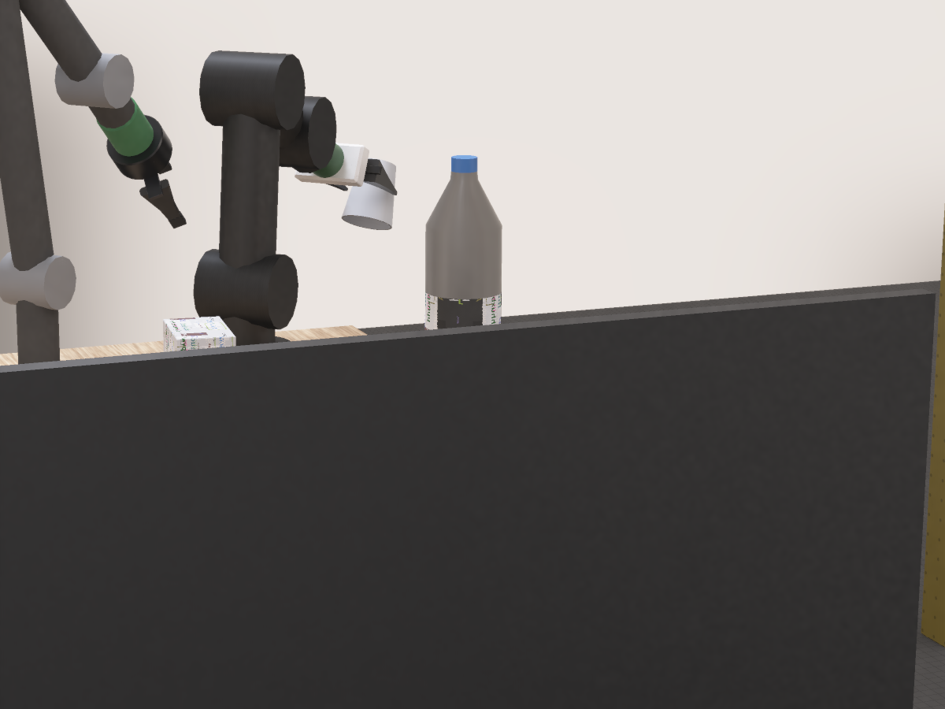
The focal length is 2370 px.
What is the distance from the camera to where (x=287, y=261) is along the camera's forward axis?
2.95 metres

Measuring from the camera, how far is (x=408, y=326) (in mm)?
7505

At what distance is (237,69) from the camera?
289.6 cm

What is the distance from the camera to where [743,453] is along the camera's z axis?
1.90m

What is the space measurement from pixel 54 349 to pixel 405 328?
4.67 m

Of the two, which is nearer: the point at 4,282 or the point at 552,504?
the point at 552,504

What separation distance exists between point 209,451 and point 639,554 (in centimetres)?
37.2

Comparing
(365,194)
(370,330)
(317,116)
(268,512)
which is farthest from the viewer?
(370,330)

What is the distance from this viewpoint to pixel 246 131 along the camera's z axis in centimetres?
290.6

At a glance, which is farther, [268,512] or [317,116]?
[317,116]

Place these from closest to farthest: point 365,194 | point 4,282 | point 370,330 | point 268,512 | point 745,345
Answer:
point 268,512 < point 745,345 < point 4,282 < point 365,194 < point 370,330

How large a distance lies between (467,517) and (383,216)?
1.52 metres

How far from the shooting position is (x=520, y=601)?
1.85m

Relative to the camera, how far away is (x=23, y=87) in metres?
2.71

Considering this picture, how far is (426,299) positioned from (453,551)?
3.040 feet

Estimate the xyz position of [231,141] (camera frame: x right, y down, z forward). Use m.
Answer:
(-0.297, -0.262, 2.915)

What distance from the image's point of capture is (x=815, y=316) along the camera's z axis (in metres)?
1.90

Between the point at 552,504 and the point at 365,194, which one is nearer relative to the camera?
the point at 552,504

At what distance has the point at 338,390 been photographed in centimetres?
175.3

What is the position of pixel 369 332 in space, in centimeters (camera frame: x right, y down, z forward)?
(-32.2, -7.0, 742.4)

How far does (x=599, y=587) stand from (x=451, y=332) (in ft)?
0.82

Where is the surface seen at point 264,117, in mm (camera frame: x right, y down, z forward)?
(-255, -290, 2897)

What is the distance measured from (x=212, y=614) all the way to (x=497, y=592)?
23.0 cm
